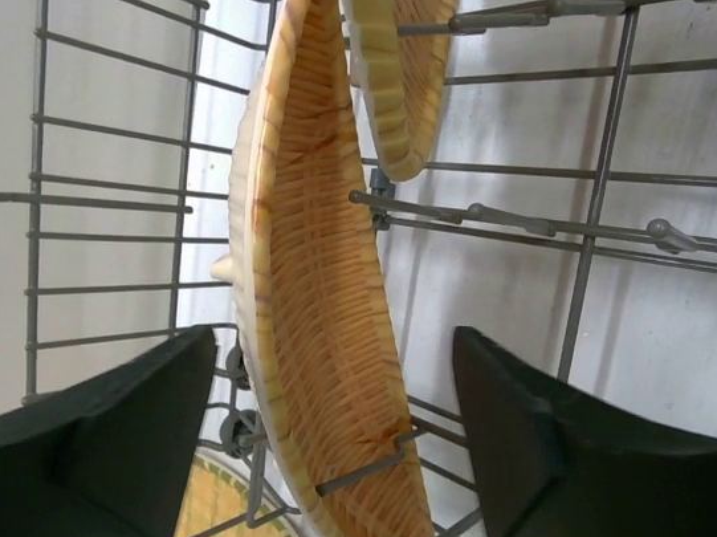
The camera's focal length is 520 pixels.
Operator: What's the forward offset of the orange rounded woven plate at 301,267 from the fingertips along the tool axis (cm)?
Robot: About 2.8 cm
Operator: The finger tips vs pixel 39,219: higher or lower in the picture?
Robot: Lower
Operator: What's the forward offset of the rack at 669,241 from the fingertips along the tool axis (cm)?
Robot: About 5.3 cm
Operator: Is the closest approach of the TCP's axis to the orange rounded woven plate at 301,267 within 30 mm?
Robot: Yep
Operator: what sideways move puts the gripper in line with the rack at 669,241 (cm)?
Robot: 12.4 cm to the right
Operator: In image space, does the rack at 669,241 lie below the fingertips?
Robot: Nope
